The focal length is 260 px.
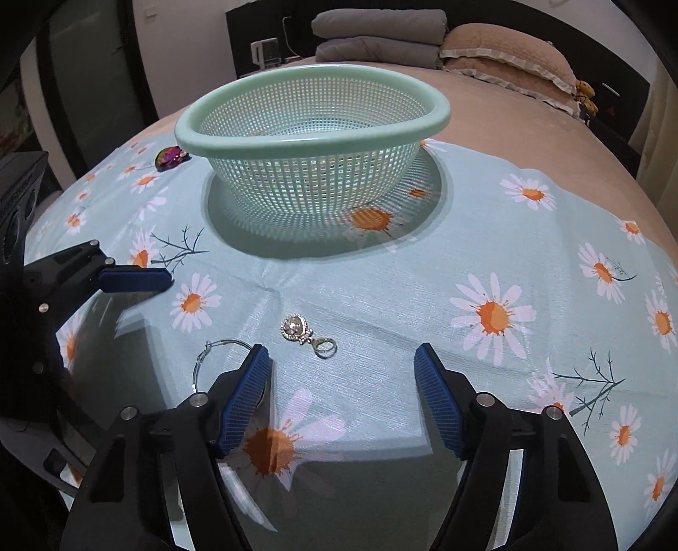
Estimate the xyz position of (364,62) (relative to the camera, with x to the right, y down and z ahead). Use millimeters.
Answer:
(109, -934, 816)

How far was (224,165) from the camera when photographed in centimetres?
12.5

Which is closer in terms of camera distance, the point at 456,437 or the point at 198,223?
the point at 456,437

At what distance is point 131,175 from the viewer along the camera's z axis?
0.274 metres

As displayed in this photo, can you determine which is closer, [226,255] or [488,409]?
[488,409]

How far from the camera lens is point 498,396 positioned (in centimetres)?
9.9

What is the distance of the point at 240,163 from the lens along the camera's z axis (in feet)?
0.389

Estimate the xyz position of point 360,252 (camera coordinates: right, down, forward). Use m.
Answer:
(0.013, -0.018, 0.155)

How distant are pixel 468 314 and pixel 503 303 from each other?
0.025m

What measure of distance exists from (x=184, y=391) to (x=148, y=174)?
1.024 ft

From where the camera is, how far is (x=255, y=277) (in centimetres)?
14.9

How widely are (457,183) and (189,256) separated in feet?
0.715

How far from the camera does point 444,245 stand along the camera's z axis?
154mm

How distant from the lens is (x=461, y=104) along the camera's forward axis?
36.9cm

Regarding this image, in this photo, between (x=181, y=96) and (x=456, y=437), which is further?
(x=181, y=96)

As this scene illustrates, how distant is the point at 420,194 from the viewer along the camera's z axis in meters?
0.188

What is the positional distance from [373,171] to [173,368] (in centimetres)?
15.8

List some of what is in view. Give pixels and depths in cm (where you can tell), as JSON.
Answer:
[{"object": "clasp", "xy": [303, 333], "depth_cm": 12.7}, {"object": "purple brooch", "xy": [169, 156], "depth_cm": 25.9}, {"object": "tan bedspread", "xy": [508, 118], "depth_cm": 34.3}, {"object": "mint mesh basket", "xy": [311, 126]}, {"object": "silver hoop", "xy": [208, 360]}]
